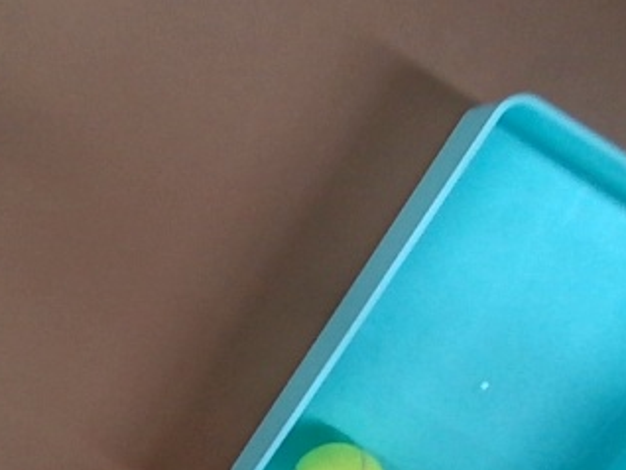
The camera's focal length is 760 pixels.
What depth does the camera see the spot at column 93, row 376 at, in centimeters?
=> 49.7 centimeters
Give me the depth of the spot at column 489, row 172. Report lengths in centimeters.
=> 46.9 centimeters
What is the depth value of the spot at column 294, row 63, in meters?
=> 0.464 meters
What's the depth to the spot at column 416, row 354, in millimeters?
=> 496 millimeters
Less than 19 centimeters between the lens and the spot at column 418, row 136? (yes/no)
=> no
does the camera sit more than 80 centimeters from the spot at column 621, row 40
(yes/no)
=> no
